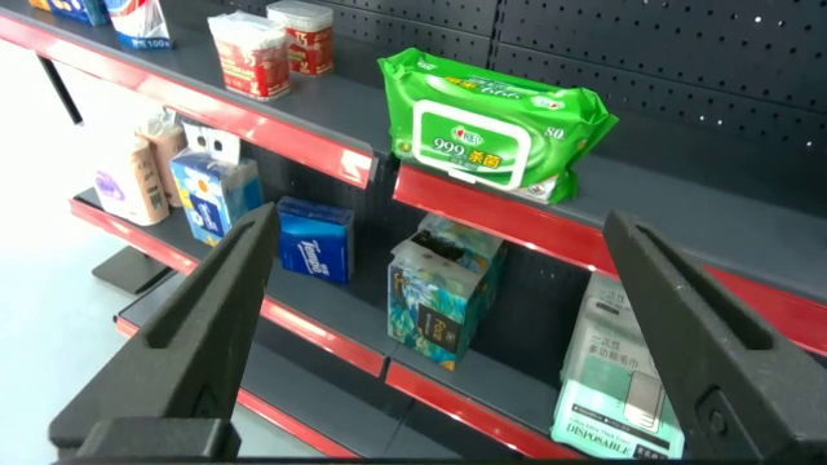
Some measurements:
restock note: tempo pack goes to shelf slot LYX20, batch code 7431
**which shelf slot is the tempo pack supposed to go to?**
shelf slot LYX20

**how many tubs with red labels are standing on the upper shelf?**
there are two tubs with red labels.

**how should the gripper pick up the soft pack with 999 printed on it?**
grip it gently around the middle of its body and keep clear of the flip-up lid so it doesn't pop open.

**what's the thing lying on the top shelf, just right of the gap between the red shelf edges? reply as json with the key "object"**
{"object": "green pack of wipes"}

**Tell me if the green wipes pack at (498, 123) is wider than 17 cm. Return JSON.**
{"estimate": false}

